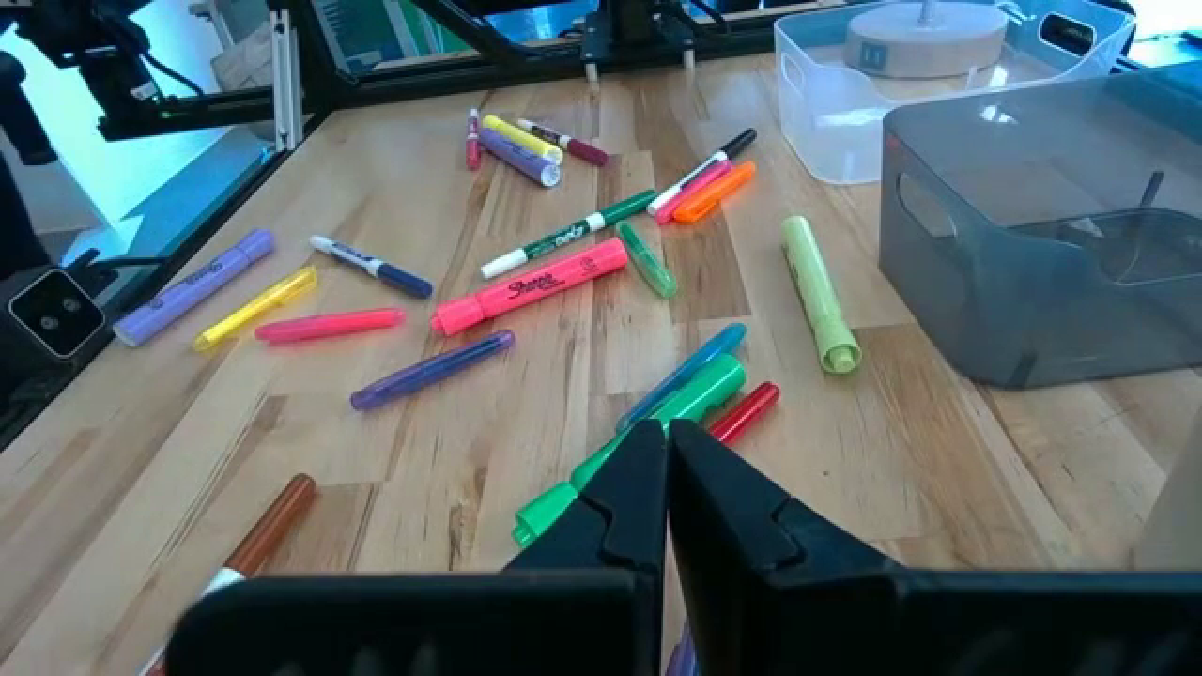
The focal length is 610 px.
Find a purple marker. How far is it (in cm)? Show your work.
Pixel: (147, 320)
Edge pixels: (120, 338), (272, 237)
Apparent size = sqrt((272 - 120)^2 + (338 - 237)^2) = 182 px
True size ≈ 11.7 cm
Depth = focal length * true size / apparent size = 610 * 11.7 / 182 = 39.2 cm
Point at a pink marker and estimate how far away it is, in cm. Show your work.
Pixel: (461, 312)
Edge pixels: (433, 324), (623, 249)
Apparent size = sqrt((623 - 433)^2 + (324 - 249)^2) = 204 px
True size ≈ 12.0 cm
Depth = focal length * true size / apparent size = 610 * 12.0 / 204 = 35.9 cm
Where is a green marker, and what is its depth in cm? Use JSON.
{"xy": [631, 205], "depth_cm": 42.2}
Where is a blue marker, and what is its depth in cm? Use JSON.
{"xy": [378, 269], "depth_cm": 39.8}
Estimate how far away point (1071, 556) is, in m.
0.21
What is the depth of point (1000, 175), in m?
0.34
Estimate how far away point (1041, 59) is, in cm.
50.9
